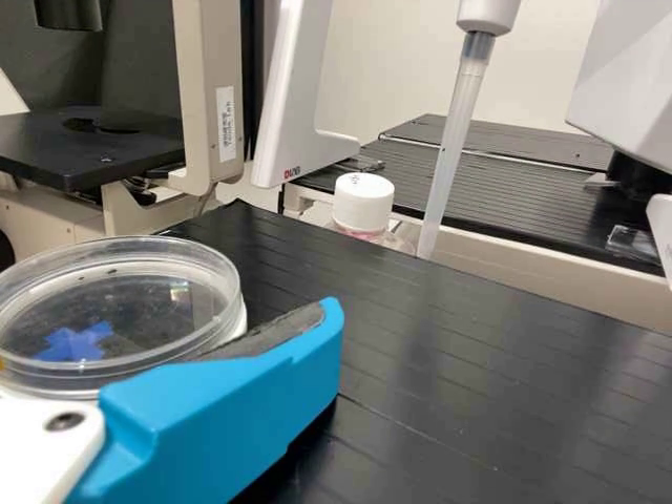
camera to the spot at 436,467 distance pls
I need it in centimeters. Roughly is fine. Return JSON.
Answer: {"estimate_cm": 12}
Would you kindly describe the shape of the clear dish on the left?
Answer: The clear dish is round.
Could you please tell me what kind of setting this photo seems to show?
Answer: A laboratory
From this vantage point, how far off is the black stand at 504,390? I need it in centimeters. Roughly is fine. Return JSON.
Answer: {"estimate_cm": 14}
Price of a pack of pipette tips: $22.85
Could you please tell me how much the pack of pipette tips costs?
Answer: $22.85
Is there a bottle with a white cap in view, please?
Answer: Yes, there is a bottle with a white cap.
